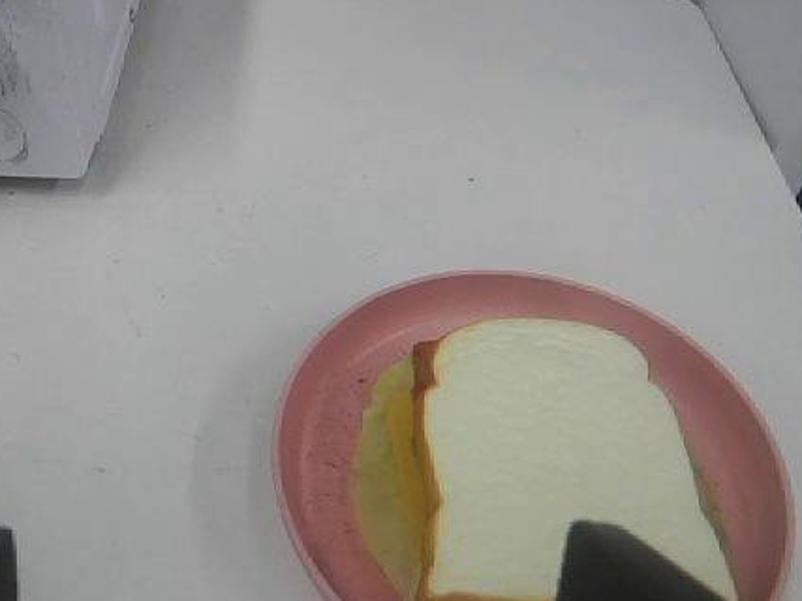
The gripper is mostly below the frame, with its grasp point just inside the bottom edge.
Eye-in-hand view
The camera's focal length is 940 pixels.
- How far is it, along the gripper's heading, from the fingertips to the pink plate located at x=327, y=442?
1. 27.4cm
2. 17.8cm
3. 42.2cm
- 1.
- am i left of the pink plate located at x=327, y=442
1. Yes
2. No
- 1.
